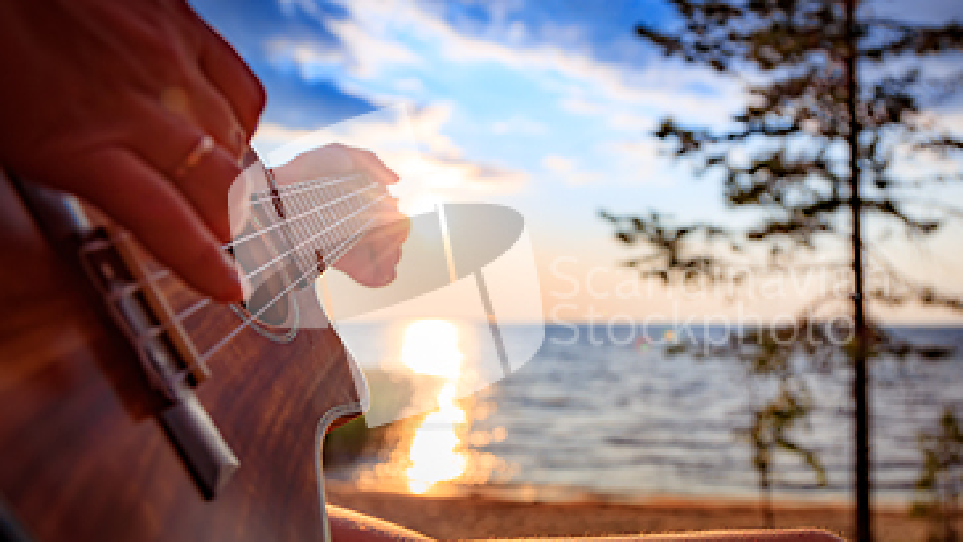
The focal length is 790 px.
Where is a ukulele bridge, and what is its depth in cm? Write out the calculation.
Pixel: (160, 352)
Edges: (99, 228), (223, 485)
Apparent size = √((223 − 99)² + (485 − 228)²) = 285 px
Real size ≈ 8.5 cm
Distance from the camera = focal length × real size ÷ apparent size = 790 × 8.5 ÷ 285 = 23.6 cm
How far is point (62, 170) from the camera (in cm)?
19.4
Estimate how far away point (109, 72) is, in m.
0.191
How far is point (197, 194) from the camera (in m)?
0.212
